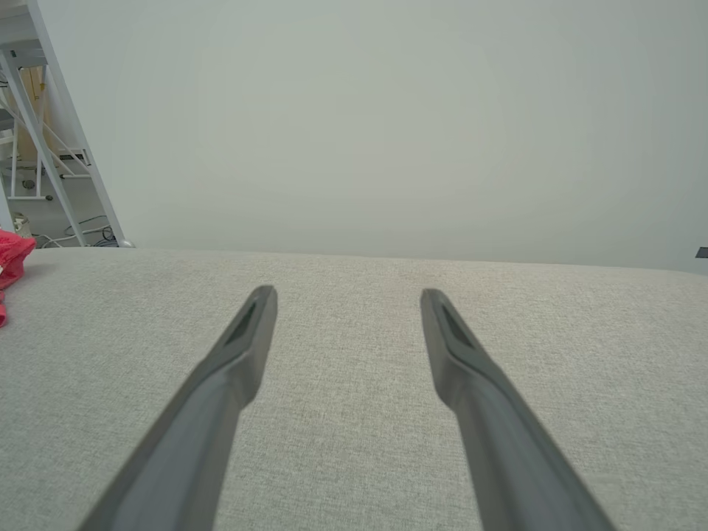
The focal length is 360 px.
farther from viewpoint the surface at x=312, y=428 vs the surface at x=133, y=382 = The surface at x=133, y=382.
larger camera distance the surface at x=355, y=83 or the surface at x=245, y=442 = The surface at x=355, y=83.
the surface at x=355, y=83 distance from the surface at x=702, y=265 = 644 millimetres.
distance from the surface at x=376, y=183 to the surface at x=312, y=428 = 477 millimetres.
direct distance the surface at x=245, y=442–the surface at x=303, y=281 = 198 millimetres.
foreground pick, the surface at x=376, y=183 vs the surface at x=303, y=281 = The surface at x=303, y=281.
